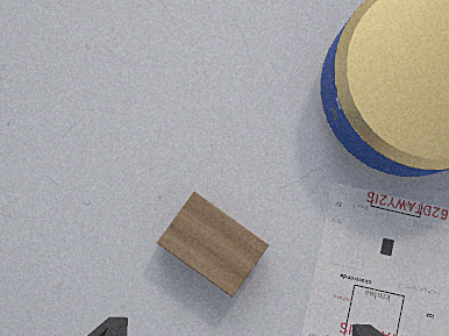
Input: Work out how far the can seen at x=423, y=78 is from the camera's viewpoint. Use centimetres. Round it. Spell it out.
Output: Twenty-four centimetres
Input: Checking: how far is the block seen at x=213, y=244 from my camera right now? Use centimetres. Round it. Spell it out.
Output: Twenty-four centimetres
Input: how far away is the surface at x=102, y=131 from the camera in this shot
Use centimetres. Round it. Spell it out.
Output: Twenty-six centimetres
Input: Give me the range from the camera to the surface at x=141, y=1. Use centimetres. Round it. Spell it out.
Output: Twenty-seven centimetres
Input: From this vantage point, how far off is the surface at x=433, y=319? Use centimetres. Round it. Spell it out.
Output: Twenty-six centimetres
Input: How far is it from the can seen at x=423, y=78 over to the block seen at x=213, y=244? Use centimetres. Round it. Spell it out.
Output: Eleven centimetres
Input: quick q: the surface at x=131, y=23 under 58 centimetres from the cam?
Output: Yep
